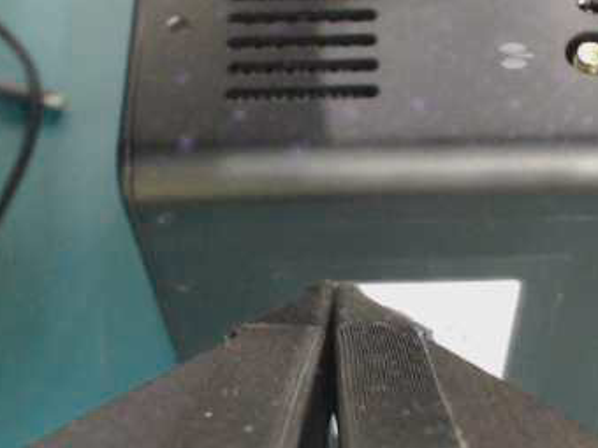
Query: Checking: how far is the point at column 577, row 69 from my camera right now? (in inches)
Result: Approx. 8.4 inches.
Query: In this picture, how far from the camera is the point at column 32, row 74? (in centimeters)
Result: Approx. 48.3 centimeters.
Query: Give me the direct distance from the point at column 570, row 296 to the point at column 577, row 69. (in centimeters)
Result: Approx. 5.2 centimeters.
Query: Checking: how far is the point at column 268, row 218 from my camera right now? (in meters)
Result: Approx. 0.218 meters.
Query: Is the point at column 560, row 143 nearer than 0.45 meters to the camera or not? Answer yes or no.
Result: Yes.
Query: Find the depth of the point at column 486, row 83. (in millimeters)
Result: Approx. 213 millimeters.
